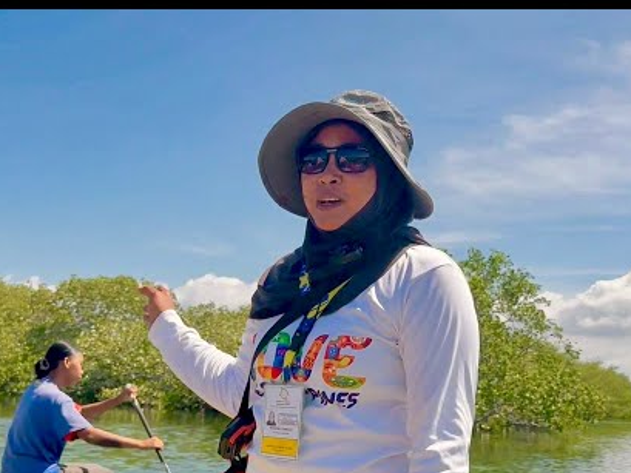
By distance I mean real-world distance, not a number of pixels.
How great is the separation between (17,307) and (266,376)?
37.4 m

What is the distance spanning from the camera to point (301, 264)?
146 centimetres

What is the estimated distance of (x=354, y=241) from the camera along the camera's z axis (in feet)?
4.39

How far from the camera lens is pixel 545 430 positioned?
27630 millimetres

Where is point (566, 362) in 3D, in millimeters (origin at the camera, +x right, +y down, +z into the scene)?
(8549, 4288, 25183)

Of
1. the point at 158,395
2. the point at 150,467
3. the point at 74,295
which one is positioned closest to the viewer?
the point at 150,467

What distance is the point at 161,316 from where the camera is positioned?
1.65m

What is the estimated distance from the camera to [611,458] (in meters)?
23.5

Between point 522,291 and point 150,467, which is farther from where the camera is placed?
point 522,291

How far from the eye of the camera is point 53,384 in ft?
15.5

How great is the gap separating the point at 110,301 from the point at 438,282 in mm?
33687

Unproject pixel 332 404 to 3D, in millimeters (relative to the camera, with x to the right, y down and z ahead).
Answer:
(28, 272, 1207)

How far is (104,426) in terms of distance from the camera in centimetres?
2434

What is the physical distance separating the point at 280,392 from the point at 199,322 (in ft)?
88.9

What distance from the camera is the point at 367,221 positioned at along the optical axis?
4.41ft

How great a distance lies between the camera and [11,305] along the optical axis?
35.9m

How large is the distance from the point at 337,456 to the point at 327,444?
26mm

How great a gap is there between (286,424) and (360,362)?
18 cm

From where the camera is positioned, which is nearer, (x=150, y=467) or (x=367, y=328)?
(x=367, y=328)

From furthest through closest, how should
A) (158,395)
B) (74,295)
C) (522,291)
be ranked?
(74,295) > (158,395) > (522,291)

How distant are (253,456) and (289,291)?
12.2 inches

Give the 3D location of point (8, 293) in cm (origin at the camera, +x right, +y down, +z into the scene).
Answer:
(-1493, 280, 3721)

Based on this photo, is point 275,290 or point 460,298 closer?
point 460,298
